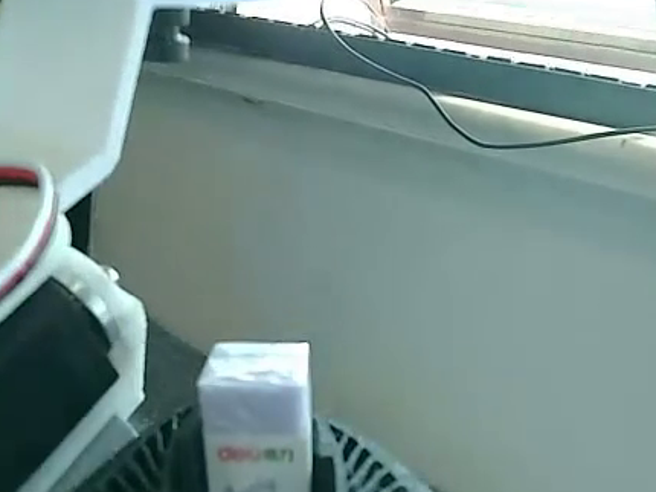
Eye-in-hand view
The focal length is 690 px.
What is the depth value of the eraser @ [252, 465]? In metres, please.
~0.110 metres
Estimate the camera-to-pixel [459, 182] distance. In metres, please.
~0.457 metres
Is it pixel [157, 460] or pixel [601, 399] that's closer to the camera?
pixel [157, 460]
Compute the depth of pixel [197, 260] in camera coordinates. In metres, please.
~0.645 metres
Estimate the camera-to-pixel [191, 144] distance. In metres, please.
~0.621 metres
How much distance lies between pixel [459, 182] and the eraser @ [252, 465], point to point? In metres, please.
~0.369 metres
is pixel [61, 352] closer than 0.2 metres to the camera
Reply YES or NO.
YES
